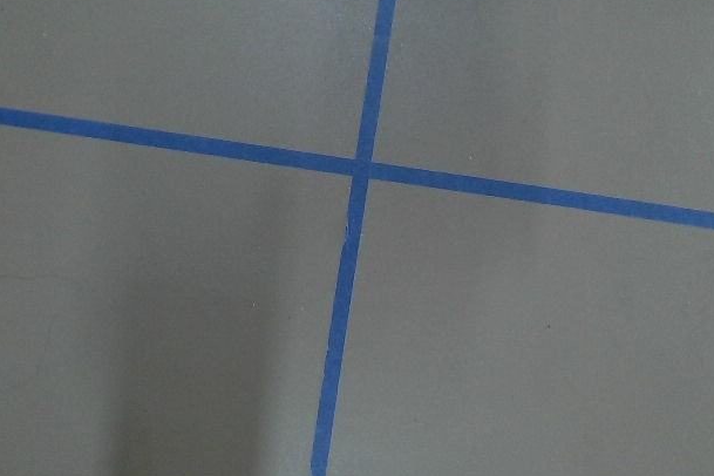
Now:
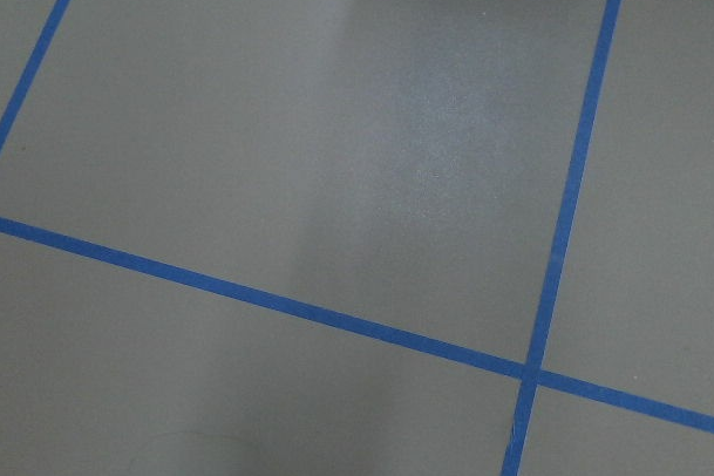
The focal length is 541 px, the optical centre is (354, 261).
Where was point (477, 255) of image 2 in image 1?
[294, 46]
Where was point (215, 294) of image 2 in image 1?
[6, 126]
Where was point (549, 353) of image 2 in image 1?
[378, 145]
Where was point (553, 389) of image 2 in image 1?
[385, 181]
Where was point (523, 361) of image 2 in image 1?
[354, 156]
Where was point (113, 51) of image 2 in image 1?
out of view
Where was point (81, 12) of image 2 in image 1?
out of view
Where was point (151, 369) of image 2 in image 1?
out of view
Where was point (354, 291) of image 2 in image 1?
[162, 103]
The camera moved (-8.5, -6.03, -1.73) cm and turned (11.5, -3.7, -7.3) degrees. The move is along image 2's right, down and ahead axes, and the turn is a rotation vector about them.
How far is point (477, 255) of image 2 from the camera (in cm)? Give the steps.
In image 1: (294, 46)
Lens distortion: small
Corrected for the turn = (294, 46) rotated by (-11.5, 3.7, 7.3) degrees = (351, 161)
Disparity in x = 351 - 477 = -126 px
Pixels from centre = 351 - 354 = -3 px
Depth = (focal length · move right - pixels from centre · move ahead) / disparity = (541 · (-8.5) - (-3) · (-1.73)) / (-126) = (-4598.5 - 5.19) / (-126) = -4603.69 / (-126) = 36.5 cm
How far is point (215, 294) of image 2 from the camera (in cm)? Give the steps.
In image 1: (6, 126)
Lens distortion: small
Corrected for the turn = (6, 126) rotated by (-11.5, 3.7, 7.3) degrees = (76, 202)
Disparity in x = 76 - 215 = -139 px
Pixels from centre = 76 - 354 = -278 px
Depth = (focal length · move right - pixels from centre · move ahead) / disparity = (541 · (-8.5) - (-278) · (-1.73)) / (-139) = (-4598.5 - 480.94) / (-139) = -5079.44 / (-139) = 36.5 cm
